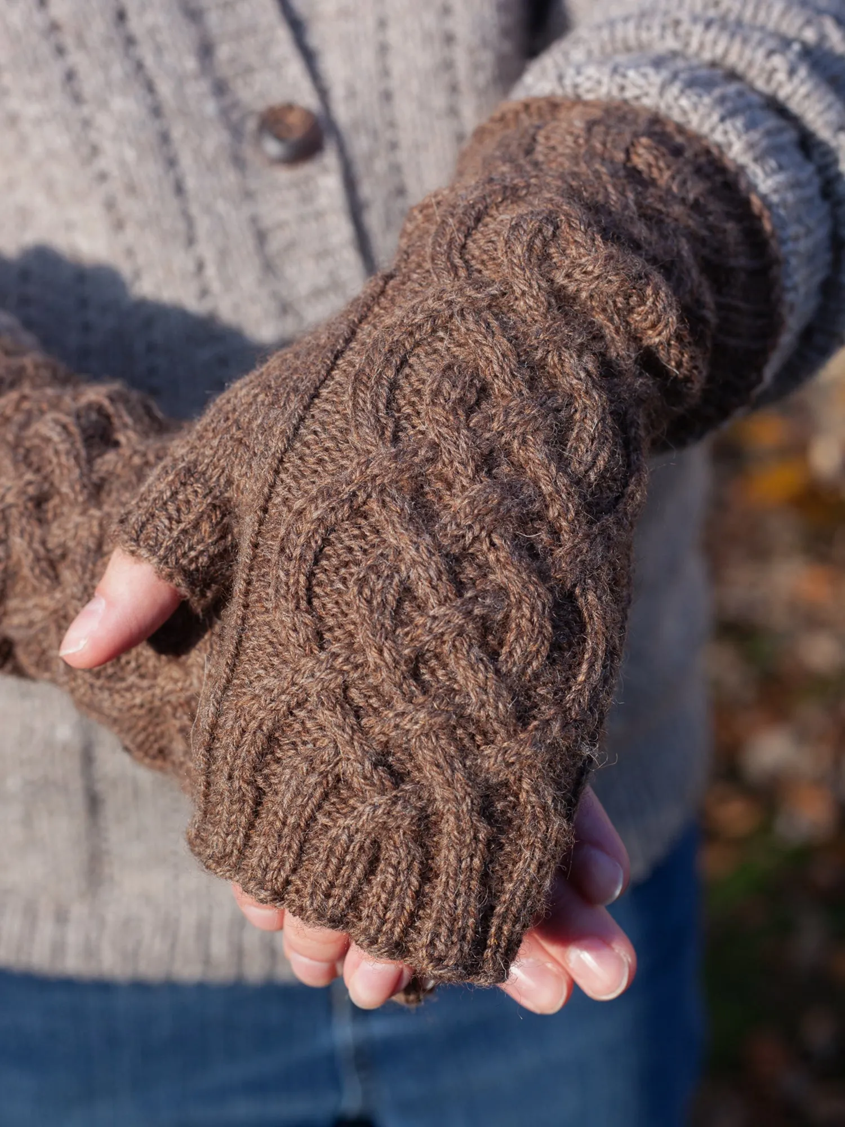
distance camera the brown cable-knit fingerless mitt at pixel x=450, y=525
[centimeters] 28.9
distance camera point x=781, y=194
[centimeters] 34.3
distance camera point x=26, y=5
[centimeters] 35.9
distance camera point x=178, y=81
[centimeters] 37.4
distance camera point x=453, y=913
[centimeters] 28.5
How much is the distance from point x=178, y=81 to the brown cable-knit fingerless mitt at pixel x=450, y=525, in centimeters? 15.9
